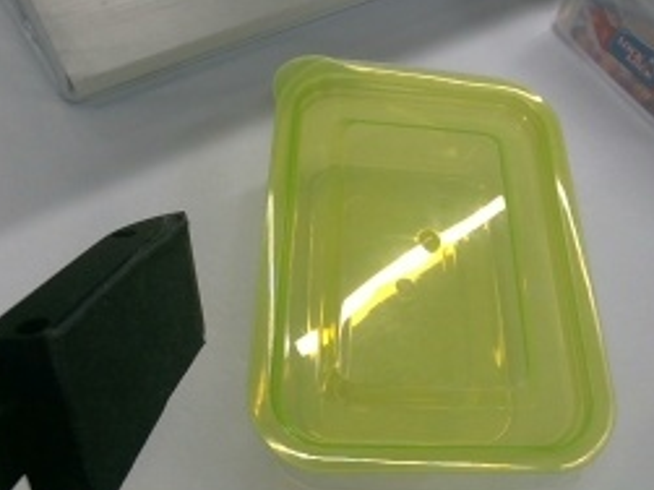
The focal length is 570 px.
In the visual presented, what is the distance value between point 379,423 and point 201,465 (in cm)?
6.9

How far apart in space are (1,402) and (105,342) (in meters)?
0.013

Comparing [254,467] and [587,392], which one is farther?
[254,467]

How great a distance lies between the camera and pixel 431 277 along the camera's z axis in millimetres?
187

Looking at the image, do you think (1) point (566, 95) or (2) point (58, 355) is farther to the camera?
(1) point (566, 95)

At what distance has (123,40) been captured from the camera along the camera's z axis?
0.875 ft

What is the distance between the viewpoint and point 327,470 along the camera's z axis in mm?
156

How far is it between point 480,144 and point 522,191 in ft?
0.083

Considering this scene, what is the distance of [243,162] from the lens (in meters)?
0.257

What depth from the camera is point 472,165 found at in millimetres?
208

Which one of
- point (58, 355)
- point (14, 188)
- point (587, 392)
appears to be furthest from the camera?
point (14, 188)

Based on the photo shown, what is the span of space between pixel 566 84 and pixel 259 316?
224 mm

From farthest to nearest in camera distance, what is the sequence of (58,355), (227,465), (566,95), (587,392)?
(566,95) > (227,465) > (587,392) > (58,355)

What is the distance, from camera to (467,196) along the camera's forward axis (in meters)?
0.202

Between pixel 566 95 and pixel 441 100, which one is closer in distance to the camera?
pixel 441 100

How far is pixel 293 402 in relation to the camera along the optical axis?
16.3 centimetres

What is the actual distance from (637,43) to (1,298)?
298 mm

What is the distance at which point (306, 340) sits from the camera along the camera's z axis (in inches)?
6.79

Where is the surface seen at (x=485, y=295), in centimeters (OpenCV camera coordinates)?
(5.3, 1.7, 18.3)

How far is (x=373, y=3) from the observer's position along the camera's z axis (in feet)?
1.028

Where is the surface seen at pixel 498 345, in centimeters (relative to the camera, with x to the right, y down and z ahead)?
(5.5, 3.2, 17.4)

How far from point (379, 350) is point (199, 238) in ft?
0.323

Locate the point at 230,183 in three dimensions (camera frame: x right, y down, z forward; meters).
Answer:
(-0.040, -0.026, 0.251)
